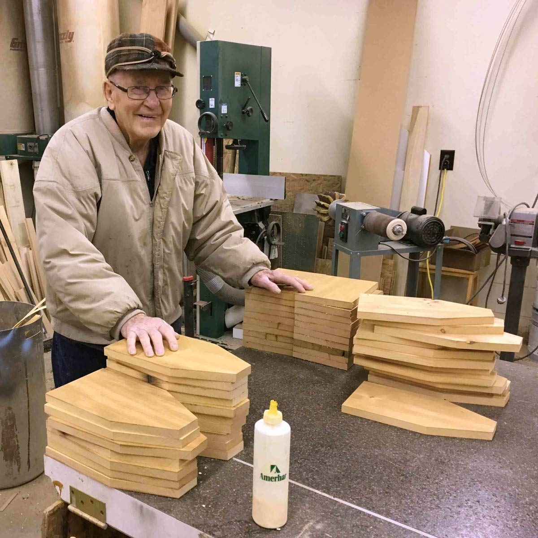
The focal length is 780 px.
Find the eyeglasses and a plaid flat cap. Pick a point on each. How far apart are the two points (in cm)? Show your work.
Eyeglasses: pixel (147, 91), depth: about 194.6 cm
Plaid flat cap: pixel (139, 54), depth: about 189.2 cm
Offset across the image: about 7.7 cm
Depth offset = 194.6 - 189.2 = 5.4 cm
Distance = sqrt(offset across the image^2 + depth offset^2) = sqrt(7.7^2 + 5.4^2) = 9.4 cm
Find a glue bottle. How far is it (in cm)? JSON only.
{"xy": [271, 470], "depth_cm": 141.7}
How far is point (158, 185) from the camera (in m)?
2.049
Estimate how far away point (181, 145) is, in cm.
212.4
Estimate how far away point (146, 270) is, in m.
2.086
